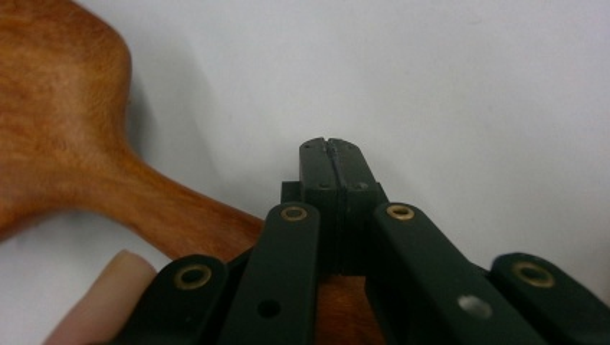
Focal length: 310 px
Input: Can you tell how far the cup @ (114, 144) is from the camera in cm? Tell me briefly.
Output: I can't find the cup in this picture.
Input: Find a handle. Give the pixel, then the depth in cm.
Output: (180, 216), 8.4 centimetres
Input: The surface at (366, 291) closer than 10 centimetres to the lens?
Output: yes
